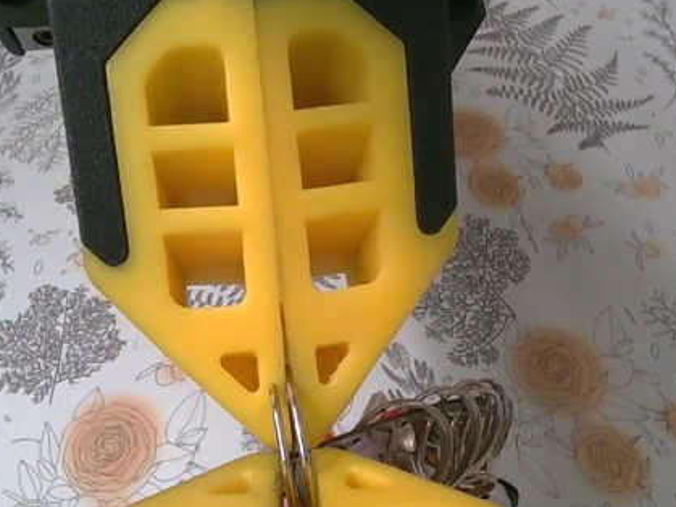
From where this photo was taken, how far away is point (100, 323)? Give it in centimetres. 28.6
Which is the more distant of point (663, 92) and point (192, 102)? point (663, 92)
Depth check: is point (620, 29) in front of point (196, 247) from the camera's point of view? No
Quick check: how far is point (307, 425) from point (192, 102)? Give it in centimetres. 4.9
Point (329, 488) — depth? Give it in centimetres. 7.7
